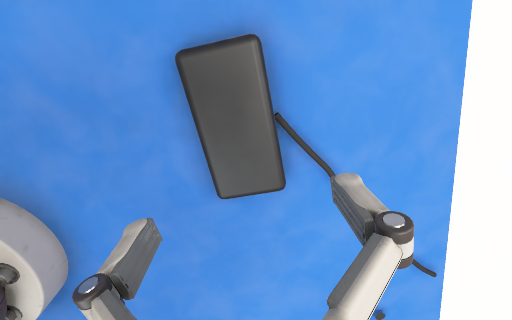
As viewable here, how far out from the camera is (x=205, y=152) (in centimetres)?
21.9

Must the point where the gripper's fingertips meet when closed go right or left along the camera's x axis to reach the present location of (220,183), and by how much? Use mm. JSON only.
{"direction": "left", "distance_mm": 27}

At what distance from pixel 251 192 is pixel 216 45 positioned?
130mm

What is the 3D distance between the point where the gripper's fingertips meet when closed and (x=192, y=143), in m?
0.12

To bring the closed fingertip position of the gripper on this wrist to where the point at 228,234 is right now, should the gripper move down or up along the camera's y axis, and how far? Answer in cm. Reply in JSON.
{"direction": "down", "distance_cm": 5.9}

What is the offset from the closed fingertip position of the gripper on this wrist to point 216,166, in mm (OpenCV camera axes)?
(-29, -19, 96)

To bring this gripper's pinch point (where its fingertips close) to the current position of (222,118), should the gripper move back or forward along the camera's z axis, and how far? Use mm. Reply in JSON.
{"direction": "forward", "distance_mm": 77}

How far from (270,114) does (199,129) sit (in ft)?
0.20

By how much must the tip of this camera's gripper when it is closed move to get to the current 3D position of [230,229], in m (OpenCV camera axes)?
(-0.022, 0.053, 0.146)

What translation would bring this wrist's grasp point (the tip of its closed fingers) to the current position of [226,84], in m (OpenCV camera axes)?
(-0.017, -0.085, 0.066)

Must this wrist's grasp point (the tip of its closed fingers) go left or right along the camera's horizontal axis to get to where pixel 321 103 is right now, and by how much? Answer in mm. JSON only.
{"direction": "right", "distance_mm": 66}

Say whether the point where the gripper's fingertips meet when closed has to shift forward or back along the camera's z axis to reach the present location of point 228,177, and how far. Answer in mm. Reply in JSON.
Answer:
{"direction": "forward", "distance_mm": 100}

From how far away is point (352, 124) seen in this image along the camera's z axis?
0.754 feet

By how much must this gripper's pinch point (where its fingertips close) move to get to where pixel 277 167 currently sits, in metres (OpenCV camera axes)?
(0.026, -0.018, 0.095)

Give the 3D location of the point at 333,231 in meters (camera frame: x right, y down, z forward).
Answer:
(0.089, 0.082, 0.280)

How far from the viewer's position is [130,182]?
24.5 cm

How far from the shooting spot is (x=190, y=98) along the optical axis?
0.20 metres

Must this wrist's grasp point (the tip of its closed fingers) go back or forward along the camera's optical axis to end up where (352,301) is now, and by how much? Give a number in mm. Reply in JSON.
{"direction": "back", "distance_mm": 64}

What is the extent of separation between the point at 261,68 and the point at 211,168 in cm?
9.8

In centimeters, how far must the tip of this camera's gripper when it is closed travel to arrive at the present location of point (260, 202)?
13.5
